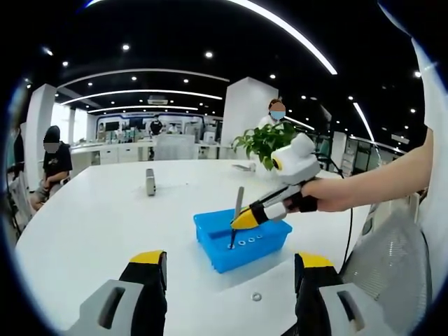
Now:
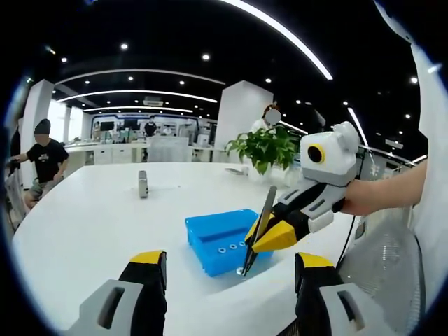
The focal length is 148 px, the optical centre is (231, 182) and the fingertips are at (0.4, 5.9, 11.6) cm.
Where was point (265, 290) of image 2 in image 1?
[275, 285]
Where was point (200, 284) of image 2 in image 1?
[209, 281]
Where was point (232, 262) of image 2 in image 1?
[241, 258]
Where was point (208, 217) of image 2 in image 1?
[217, 213]
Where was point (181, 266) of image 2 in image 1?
[189, 263]
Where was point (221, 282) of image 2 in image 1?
[230, 278]
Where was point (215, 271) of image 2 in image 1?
[224, 268]
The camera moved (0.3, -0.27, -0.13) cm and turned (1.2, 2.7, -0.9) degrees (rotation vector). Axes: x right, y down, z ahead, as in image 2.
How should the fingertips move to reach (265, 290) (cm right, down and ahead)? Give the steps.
Same point in image 1: (275, 285)
Lens distortion: too large to triangulate
Estimated depth: about 18.9 cm
Right of the camera: about 5.5 cm
Down from the camera: about 17.5 cm
Offset = (right, down, depth) - fingertips = (5.5, 17.5, 18.9) - (0.4, 5.9, 11.6) = (5.1, 11.6, 7.3) cm
Between the fingers? no
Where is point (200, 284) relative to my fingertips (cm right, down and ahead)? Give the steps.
Same point in image 1: (209, 281)
Lens distortion: too large to triangulate
Estimated depth: about 18.9 cm
Right of the camera: about -5.0 cm
Down from the camera: about 16.1 cm
Offset = (right, down, depth) - fingertips = (-5.0, 16.1, 18.9) - (0.4, 5.9, 11.6) = (-5.4, 10.2, 7.3) cm
Between the fingers? no
